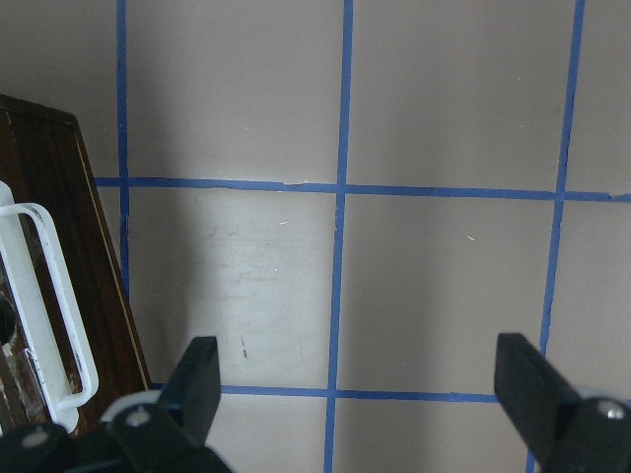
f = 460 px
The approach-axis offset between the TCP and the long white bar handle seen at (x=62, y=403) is 17.1 centimetres.
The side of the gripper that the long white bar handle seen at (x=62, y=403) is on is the left.
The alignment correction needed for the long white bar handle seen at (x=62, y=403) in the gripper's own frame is 21.8 centimetres to the left and 13.2 centimetres down.
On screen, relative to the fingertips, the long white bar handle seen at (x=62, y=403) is lower.
